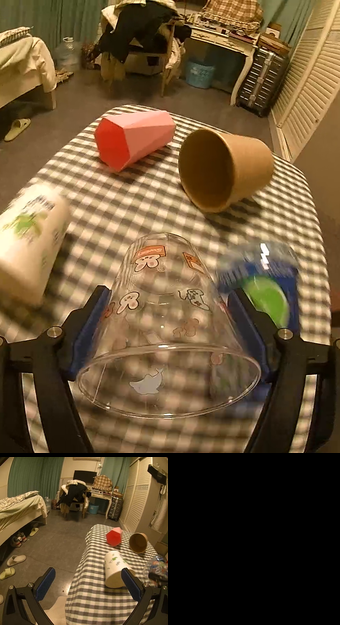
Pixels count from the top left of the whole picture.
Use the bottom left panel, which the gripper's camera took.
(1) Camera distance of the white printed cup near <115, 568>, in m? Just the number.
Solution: 0.143
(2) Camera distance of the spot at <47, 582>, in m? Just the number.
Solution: 0.081
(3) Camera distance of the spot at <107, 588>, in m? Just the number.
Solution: 0.159
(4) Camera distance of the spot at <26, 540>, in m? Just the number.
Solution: 0.996
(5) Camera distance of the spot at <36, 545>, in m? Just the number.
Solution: 0.961
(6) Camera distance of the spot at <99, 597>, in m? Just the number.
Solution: 0.139
